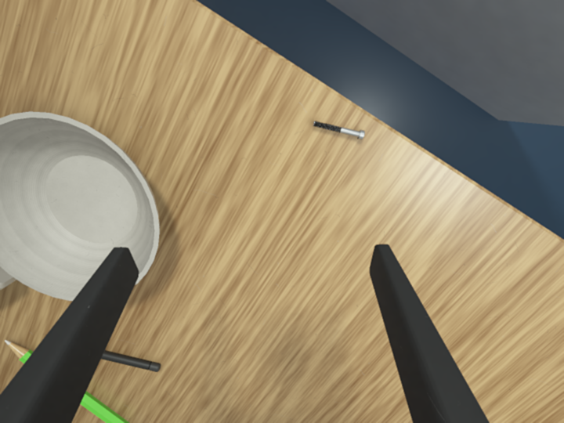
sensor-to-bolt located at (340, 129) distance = 193 mm
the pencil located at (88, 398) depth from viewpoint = 280 mm
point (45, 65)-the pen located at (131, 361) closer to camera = Point (45, 65)
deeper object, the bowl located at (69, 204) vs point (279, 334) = Point (279, 334)
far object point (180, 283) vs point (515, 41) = Point (515, 41)
